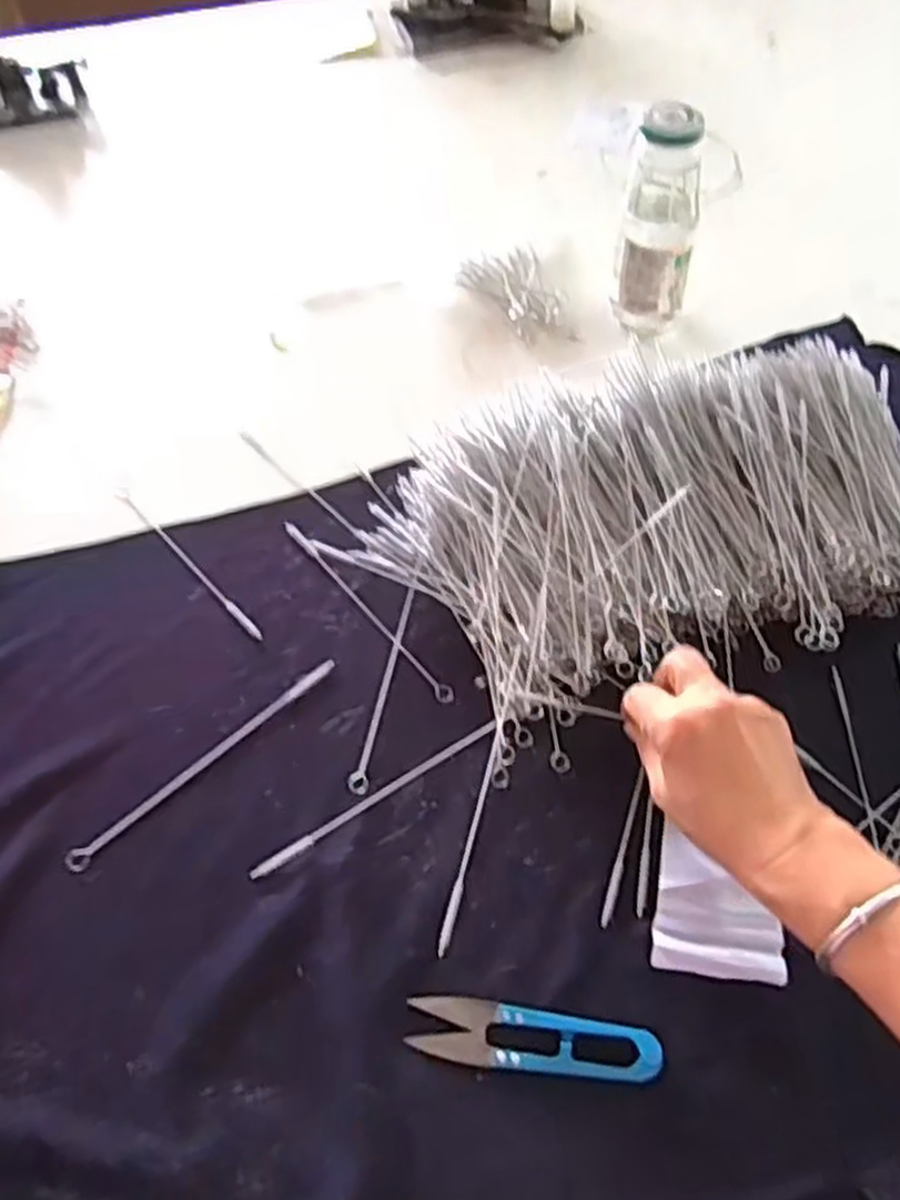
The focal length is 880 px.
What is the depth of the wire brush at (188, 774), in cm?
50.4
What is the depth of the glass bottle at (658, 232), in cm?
66.3
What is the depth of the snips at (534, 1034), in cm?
42.1
